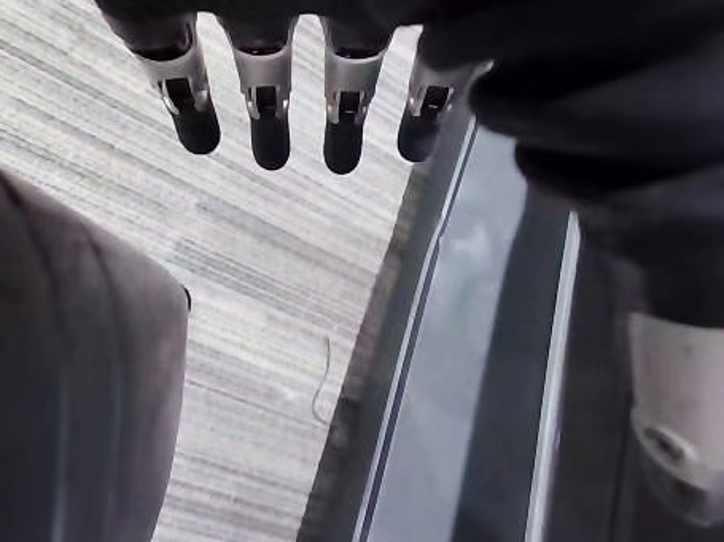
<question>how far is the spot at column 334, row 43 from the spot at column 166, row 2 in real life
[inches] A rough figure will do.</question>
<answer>2 in</answer>
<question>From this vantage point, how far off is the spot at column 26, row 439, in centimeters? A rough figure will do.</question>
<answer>11 cm</answer>
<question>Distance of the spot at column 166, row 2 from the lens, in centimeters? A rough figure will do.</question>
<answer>8 cm</answer>
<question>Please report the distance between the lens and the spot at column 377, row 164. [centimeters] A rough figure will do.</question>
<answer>70 cm</answer>
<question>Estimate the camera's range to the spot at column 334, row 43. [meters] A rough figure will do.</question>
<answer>0.12 m</answer>
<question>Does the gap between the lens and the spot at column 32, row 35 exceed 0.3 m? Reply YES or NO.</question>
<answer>YES</answer>
